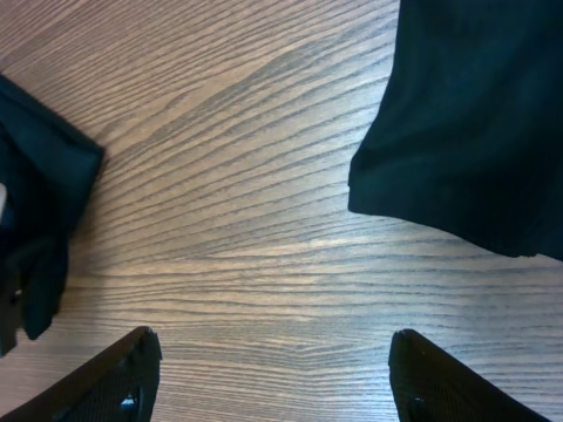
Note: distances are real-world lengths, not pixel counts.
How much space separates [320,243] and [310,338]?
0.226 feet

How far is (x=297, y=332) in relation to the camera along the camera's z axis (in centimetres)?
26.7

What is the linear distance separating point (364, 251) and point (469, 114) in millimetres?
97

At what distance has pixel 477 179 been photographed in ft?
0.655

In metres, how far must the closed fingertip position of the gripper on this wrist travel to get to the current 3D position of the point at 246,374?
0.219

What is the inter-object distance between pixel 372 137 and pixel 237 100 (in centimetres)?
9.5

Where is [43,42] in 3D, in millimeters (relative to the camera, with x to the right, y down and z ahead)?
(-206, -146, 321)

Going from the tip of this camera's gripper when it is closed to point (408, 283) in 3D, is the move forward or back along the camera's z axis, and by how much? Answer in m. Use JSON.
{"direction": "forward", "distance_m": 0.135}

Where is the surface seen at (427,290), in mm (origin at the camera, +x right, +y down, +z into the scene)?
(86, 47, 226)

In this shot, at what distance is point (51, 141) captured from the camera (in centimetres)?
32.3

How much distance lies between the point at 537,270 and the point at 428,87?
11.2cm

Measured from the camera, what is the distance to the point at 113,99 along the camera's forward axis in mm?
300

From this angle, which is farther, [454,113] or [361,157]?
[361,157]

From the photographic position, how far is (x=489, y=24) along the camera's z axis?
0.183 meters

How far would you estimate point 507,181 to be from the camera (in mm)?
194

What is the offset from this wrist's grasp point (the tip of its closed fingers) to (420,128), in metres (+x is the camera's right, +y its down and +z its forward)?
(0.077, -0.079, 0.111)

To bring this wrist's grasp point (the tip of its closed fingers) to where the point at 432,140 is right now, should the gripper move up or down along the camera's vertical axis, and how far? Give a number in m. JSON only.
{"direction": "up", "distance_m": 0.072}

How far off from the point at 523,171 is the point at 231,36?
189mm

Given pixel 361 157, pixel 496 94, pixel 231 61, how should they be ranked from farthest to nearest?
1. pixel 231 61
2. pixel 361 157
3. pixel 496 94

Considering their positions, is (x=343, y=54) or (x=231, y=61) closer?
(x=343, y=54)

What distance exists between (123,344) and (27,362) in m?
0.446

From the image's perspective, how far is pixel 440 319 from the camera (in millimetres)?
225

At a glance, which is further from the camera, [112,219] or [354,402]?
[112,219]

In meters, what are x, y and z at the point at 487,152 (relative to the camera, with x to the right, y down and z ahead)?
(0.105, -0.030, 0.195)

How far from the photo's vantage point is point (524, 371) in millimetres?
212

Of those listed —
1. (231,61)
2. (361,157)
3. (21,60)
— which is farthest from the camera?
(21,60)

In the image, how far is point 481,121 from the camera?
194 millimetres
